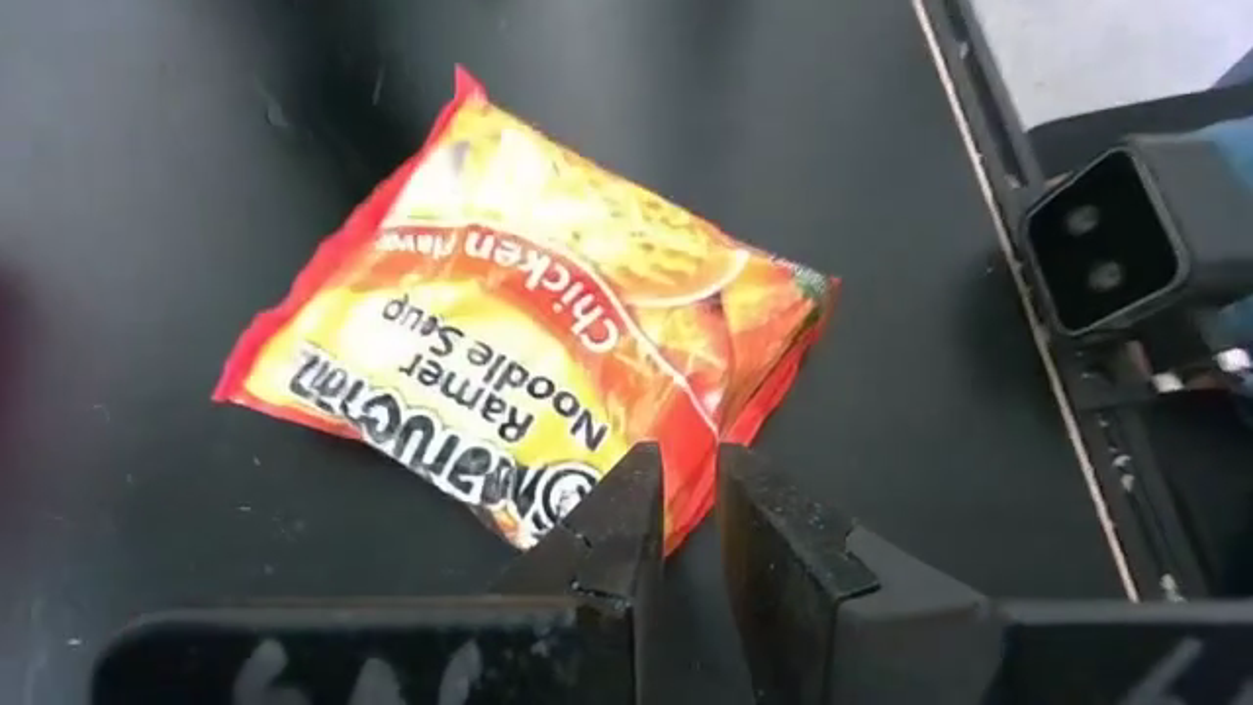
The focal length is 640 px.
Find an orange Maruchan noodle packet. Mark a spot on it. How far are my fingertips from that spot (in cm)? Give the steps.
Where the fingertips would meet: at (690, 469), depth ≈ 11.0 cm
Orange Maruchan noodle packet: at (523, 324), depth ≈ 14.6 cm
Forward = object depth - fingertip depth = 14.6 - 11.0 = 3.6 cm
Right of the fingertips ≈ -3.5 cm
Down from the fingertips ≈ -2.7 cm
Distance = √(forward² + right² + down²) = √(3.6² + (-3.5)² + (-2.7)²) = 5.7 cm
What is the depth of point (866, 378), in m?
0.188
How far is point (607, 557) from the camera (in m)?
0.066
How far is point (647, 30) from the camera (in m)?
0.230
